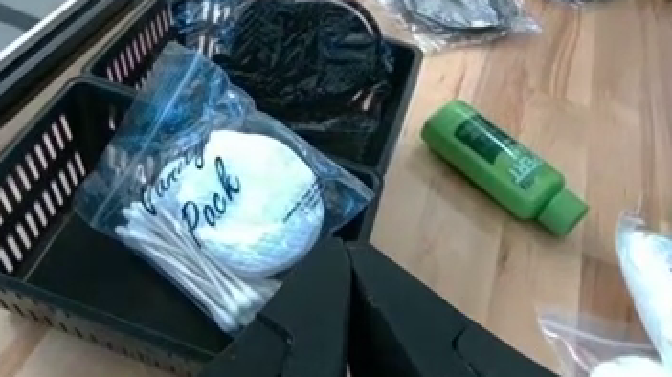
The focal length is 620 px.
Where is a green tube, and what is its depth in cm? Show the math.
Location: (508, 173)
Endpoints: (433, 115), (575, 223)
Apparent size = sqrt((575 - 433)**2 + (223 - 115)**2) = 178 px
Actual size ~ 10.0 cm
Distance from the camera = focal length * actual size / apparent size = 620 * 10.0 / 178 = 34.8 cm
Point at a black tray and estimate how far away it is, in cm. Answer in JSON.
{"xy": [54, 270], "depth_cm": 29.0}
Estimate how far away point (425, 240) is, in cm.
33.6
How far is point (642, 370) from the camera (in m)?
0.275
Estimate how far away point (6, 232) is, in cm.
27.4
